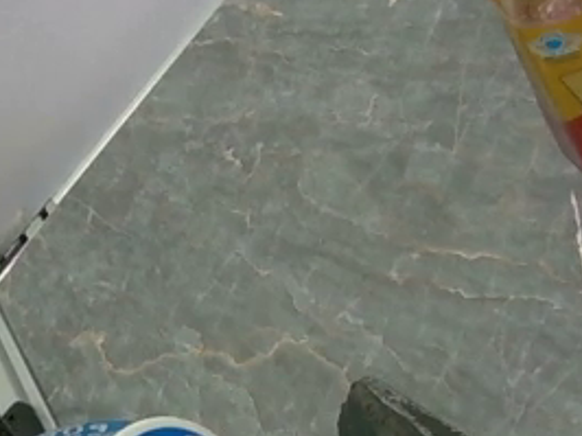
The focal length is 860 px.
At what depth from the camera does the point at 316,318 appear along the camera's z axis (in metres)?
0.519

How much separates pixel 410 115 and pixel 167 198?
192 mm

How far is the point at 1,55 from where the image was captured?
2.289 feet

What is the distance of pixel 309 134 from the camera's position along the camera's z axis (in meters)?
0.588

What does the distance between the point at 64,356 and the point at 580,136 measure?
15.43 inches

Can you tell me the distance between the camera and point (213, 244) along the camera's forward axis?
1.945ft

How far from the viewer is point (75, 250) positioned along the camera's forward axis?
67.4 centimetres

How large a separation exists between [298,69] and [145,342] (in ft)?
0.720

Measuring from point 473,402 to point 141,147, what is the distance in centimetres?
35.0

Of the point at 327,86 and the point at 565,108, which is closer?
the point at 565,108

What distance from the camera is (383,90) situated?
0.569 metres

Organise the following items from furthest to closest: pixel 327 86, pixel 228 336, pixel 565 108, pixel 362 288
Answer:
1. pixel 327 86
2. pixel 228 336
3. pixel 362 288
4. pixel 565 108

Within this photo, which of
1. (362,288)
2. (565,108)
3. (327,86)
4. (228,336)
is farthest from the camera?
(327,86)

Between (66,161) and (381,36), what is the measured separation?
1.098ft

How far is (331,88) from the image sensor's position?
0.596m

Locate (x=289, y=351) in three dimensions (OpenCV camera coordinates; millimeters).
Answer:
(-1, 80, 518)

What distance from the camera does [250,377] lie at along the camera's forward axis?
52.6 cm

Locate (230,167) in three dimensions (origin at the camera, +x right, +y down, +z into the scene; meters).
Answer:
(-0.044, -0.035, 0.616)

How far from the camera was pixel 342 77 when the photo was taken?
594 millimetres

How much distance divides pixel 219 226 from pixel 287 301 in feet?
0.291

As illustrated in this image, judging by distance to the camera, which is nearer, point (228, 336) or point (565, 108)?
point (565, 108)

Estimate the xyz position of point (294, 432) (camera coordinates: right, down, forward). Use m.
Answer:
(0.002, 0.123, 0.492)
